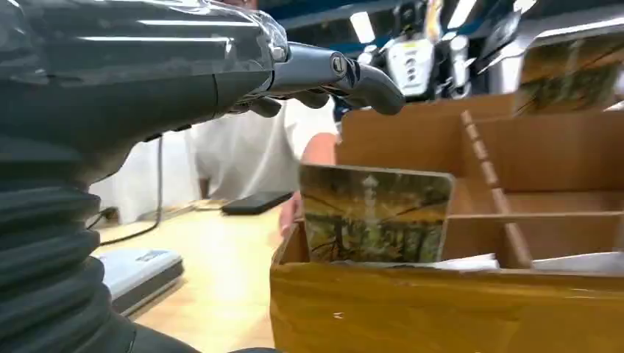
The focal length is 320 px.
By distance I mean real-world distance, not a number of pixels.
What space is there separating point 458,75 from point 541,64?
1920mm

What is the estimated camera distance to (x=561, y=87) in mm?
195

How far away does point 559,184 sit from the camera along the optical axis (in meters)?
0.215

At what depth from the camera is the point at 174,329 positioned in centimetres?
20.9

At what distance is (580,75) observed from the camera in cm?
18.8

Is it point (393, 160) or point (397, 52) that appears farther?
point (397, 52)

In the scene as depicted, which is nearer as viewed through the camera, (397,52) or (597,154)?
(597,154)

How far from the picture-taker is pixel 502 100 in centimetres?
23.5

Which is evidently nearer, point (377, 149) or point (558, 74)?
point (558, 74)

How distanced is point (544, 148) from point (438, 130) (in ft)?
0.232

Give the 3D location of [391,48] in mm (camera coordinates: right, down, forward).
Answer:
(490, -791, 1926)

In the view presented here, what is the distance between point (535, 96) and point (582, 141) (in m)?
0.043

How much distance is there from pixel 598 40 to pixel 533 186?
0.309ft

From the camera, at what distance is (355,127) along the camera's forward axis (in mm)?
268

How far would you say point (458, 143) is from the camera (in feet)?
0.823

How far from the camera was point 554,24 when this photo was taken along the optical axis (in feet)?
16.386

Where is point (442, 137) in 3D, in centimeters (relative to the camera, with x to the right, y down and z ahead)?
(10.5, -3.2, 25.3)

